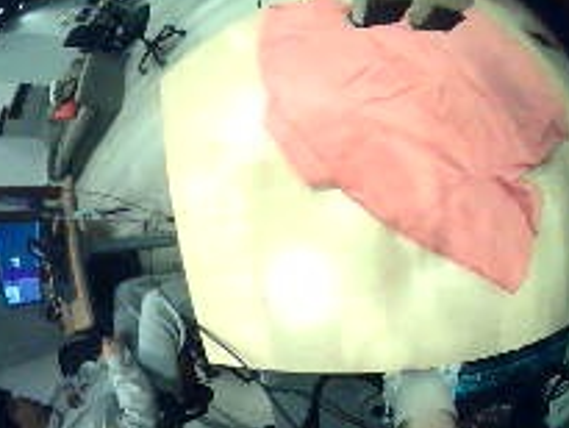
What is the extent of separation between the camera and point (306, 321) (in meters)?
0.299

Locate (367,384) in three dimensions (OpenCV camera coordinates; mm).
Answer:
(218, 394, 375)

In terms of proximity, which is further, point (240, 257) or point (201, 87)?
point (201, 87)

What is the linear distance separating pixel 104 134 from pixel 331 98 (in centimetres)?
352.9

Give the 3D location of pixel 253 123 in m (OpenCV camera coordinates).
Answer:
(-0.050, -0.162, 0.364)

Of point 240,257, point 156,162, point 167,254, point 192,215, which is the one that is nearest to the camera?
point 240,257

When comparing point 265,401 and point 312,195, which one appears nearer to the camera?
point 312,195

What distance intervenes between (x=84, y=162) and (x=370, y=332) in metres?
4.530

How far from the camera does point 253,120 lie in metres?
0.364

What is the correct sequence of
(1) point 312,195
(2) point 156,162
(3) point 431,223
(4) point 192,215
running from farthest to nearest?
(2) point 156,162, (4) point 192,215, (1) point 312,195, (3) point 431,223

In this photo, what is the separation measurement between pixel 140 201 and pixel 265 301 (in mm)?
2026

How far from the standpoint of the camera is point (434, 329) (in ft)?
0.749

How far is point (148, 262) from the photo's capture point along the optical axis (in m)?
1.633

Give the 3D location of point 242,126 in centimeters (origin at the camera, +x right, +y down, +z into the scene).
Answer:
(-7.2, -16.2, 37.3)

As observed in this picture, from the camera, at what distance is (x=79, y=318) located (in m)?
0.629

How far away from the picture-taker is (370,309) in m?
0.266

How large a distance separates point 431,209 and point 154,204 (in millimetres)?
1976

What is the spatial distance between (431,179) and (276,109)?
25.1cm

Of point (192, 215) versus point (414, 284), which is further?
point (192, 215)

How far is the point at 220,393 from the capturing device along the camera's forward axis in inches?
47.40

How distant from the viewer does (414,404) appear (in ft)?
0.568

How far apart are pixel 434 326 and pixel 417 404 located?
0.110 meters

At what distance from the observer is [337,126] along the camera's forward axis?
0.286m
